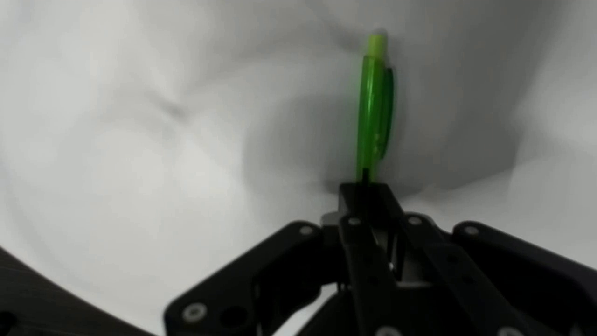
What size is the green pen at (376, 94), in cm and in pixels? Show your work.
Real size: about 6.8 cm
Endpoints: (370, 181), (381, 31)
Size in the image = sqrt((381 - 370)^2 + (181 - 31)^2) = 150 px
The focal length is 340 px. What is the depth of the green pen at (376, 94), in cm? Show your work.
Depth = focal length * real size / size in the image = 340 * 6.8 / 150 = 15.4 cm
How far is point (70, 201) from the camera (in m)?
0.170
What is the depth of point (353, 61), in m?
0.154
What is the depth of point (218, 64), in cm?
15.1
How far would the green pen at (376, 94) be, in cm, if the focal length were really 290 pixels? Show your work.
Depth = focal length * real size / size in the image = 290 * 6.8 / 150 = 13.1 cm
